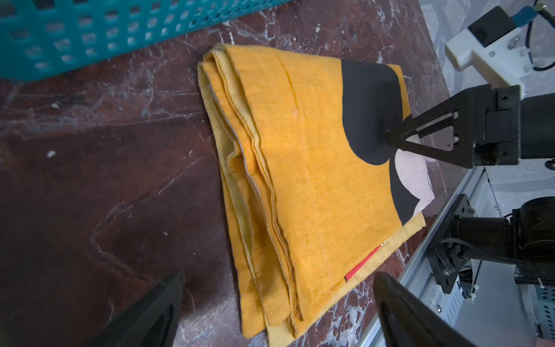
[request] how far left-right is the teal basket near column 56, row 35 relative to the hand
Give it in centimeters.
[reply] left 9
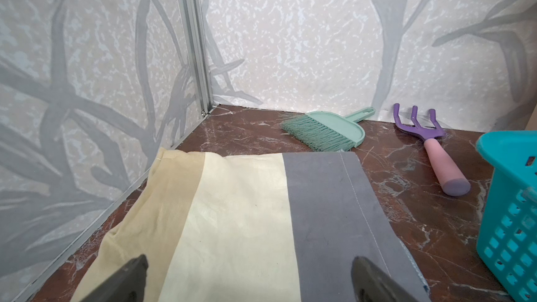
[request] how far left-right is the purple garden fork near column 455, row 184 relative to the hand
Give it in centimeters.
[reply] right 25
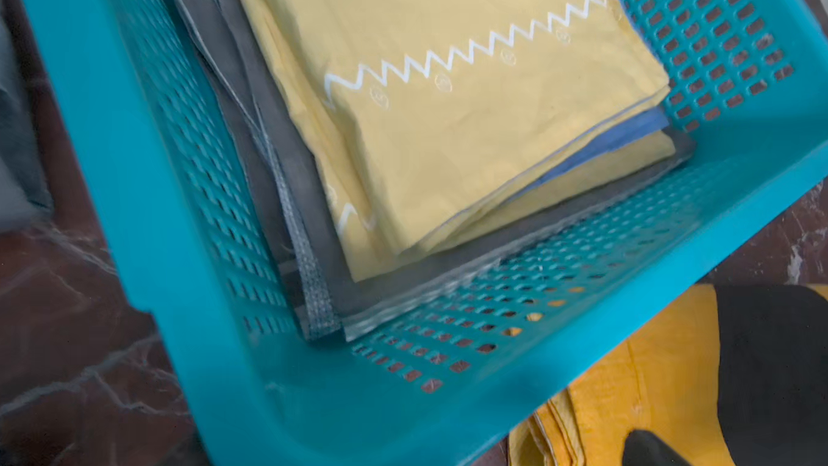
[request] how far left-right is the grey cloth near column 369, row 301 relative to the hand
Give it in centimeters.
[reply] left 2
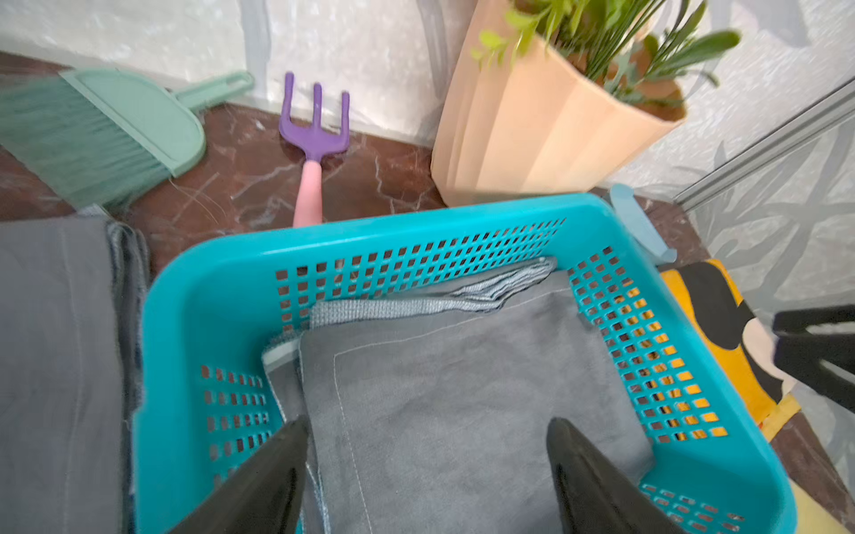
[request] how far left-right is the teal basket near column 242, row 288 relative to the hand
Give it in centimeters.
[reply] left 9
